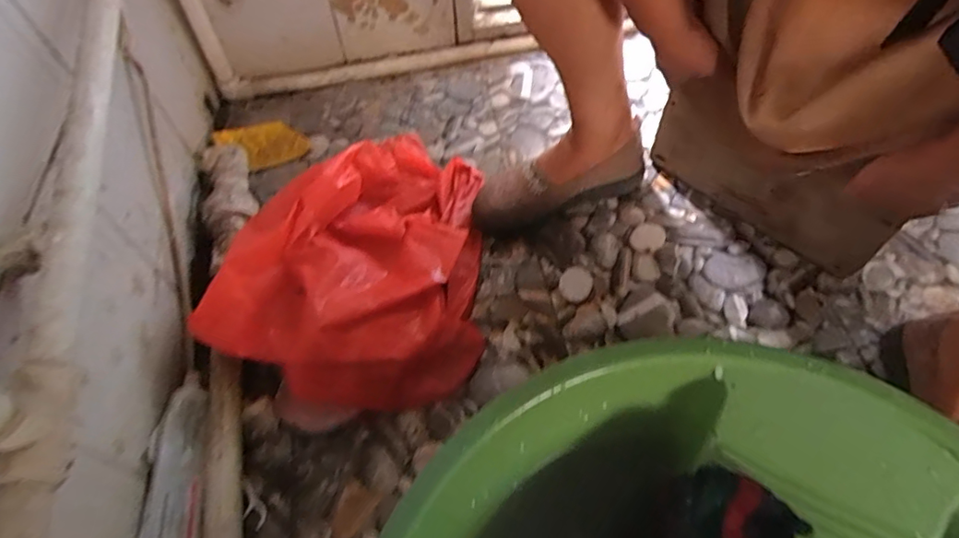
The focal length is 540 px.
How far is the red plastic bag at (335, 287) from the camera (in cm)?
61.9
